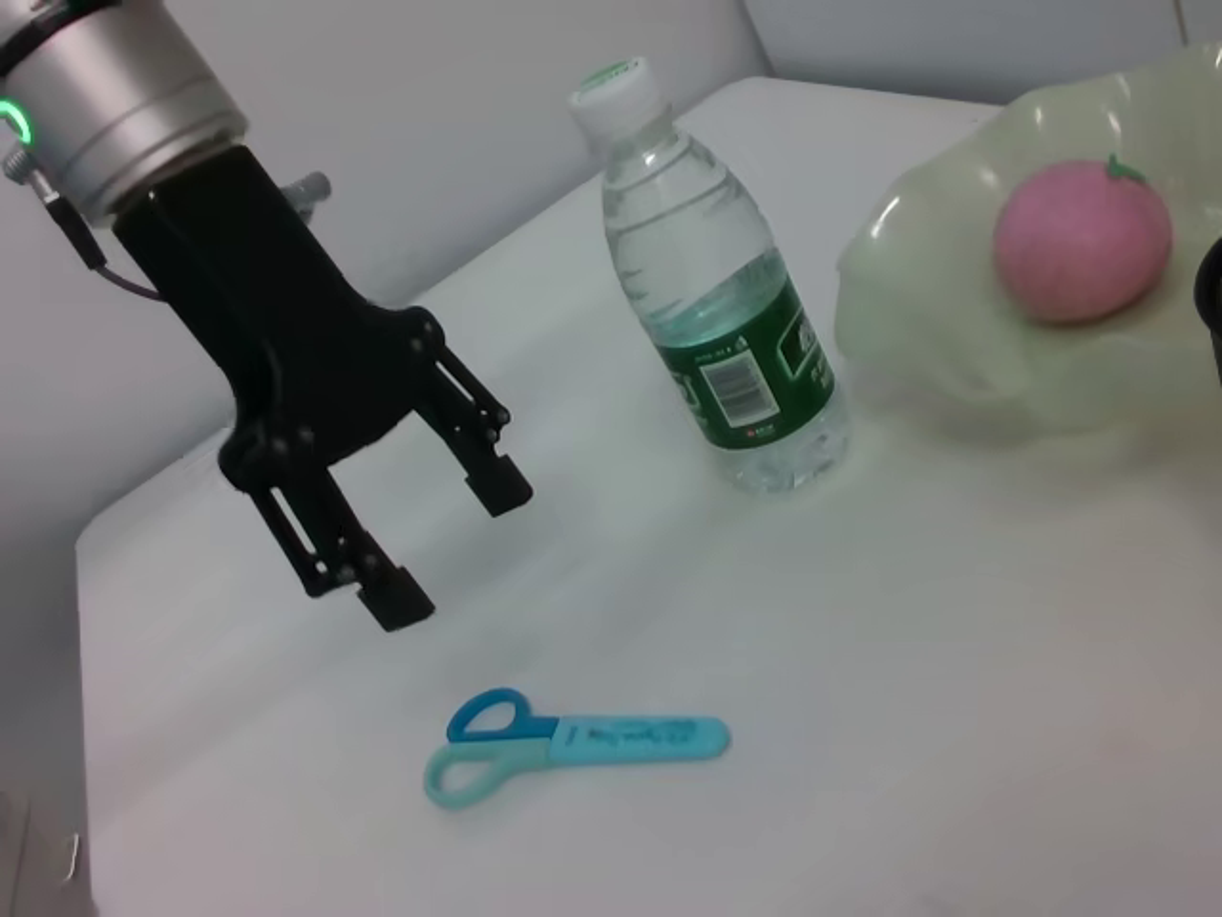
1. Turn the image upside down: which of the bottle near (697, 262) or the scissors would now appear lower?
the bottle
2. Of the two upright gridlines in a rule-of-thirds overlay, which one, left or right, is closer to the pale green fruit plate near (927, 316)?
right
3. Sweeping upward from the bottom border of the picture, would the bottle near (697, 262) be reached before the scissors?
no
